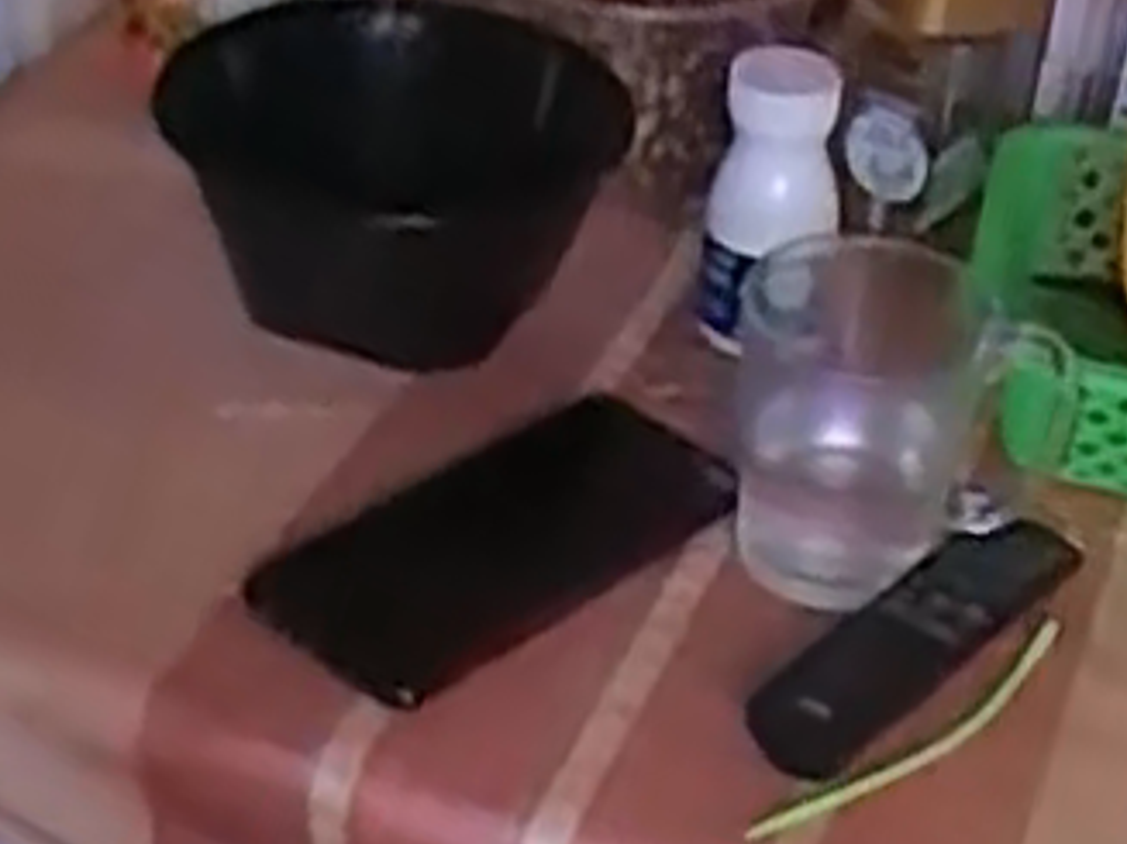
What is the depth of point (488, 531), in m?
0.735
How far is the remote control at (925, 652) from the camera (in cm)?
71.6
